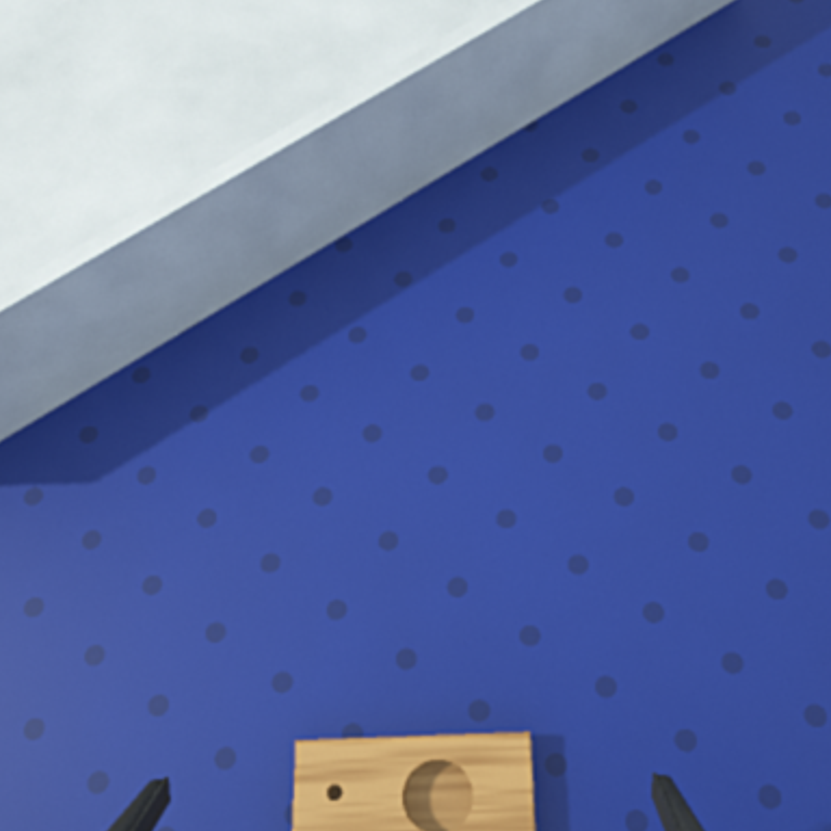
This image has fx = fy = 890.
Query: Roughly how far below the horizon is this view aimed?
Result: 64 deg
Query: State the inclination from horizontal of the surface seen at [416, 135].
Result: 90 deg
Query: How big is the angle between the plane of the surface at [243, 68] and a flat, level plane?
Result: 0 deg
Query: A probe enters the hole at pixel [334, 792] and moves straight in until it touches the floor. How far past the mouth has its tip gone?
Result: 0.5 cm
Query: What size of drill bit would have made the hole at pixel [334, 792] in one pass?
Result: 0.5 cm
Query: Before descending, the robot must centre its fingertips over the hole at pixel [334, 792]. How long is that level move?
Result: 3.5 cm
